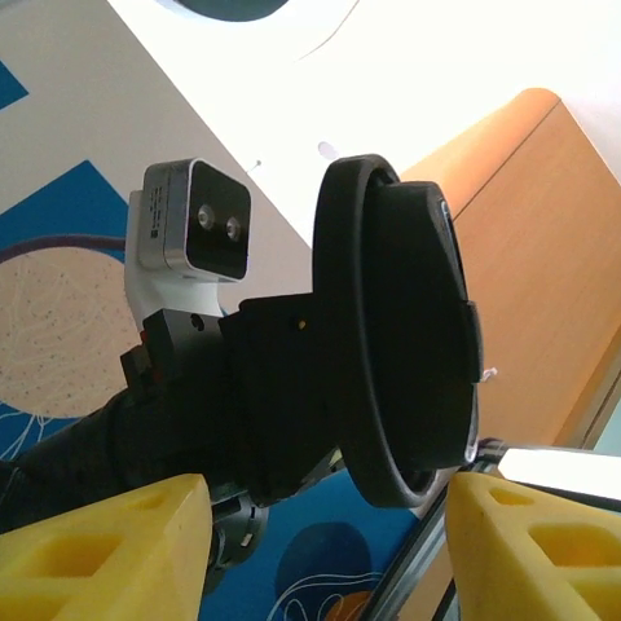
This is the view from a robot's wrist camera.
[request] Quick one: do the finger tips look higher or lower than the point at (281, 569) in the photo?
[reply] higher
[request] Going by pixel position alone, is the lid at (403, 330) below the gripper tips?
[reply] no
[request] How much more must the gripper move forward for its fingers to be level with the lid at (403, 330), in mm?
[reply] approx. 55 mm
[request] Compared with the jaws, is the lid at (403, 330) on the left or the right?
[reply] right
